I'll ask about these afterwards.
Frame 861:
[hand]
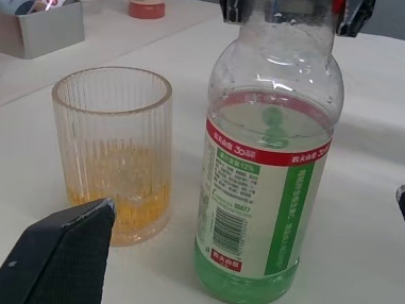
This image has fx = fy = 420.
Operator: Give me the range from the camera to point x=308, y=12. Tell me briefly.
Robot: Estimated at 17.4 cm.
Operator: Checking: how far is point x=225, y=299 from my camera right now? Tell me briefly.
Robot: 23.0 cm.
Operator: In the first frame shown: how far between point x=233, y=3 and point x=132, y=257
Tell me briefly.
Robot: Just about 15.9 cm.
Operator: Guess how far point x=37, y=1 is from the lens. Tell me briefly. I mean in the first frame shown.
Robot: Approximately 54.5 cm.
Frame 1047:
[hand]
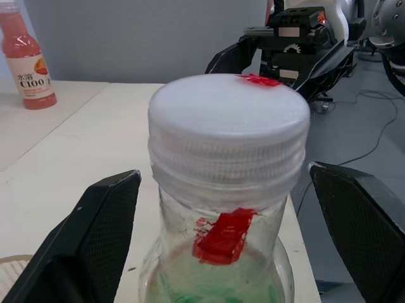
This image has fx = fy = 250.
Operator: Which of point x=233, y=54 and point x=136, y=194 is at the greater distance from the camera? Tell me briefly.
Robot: It's point x=233, y=54.
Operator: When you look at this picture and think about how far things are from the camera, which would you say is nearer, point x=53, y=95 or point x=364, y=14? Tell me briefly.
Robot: That's point x=364, y=14.
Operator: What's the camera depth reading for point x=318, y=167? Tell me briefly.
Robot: Depth: 8.7 cm.
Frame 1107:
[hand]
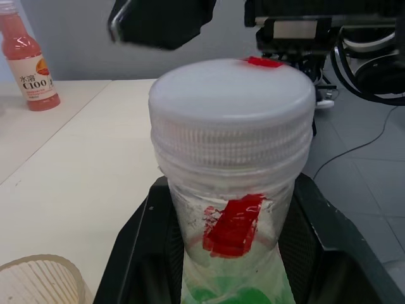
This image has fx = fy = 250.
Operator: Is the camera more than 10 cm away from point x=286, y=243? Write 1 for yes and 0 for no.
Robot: 0
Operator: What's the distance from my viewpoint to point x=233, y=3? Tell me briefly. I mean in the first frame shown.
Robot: Looks like 19.1 cm.
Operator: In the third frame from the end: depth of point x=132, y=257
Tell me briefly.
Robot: It's 25.8 cm away.
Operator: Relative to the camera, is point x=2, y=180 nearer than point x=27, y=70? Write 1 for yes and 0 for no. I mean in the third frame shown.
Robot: 1
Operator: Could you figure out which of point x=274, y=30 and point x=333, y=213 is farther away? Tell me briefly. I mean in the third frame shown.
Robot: The farther one is point x=274, y=30.
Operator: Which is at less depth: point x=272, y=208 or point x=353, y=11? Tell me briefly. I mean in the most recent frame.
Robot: That would be point x=272, y=208.
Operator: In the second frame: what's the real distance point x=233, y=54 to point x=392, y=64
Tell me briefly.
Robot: Around 23.1 cm, point to point.
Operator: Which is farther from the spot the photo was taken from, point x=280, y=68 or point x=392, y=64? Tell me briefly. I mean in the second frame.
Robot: That's point x=392, y=64.
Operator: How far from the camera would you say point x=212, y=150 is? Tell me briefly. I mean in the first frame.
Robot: 20.6 cm.
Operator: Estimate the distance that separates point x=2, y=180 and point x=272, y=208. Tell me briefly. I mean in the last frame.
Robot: Around 40.7 cm, point to point.
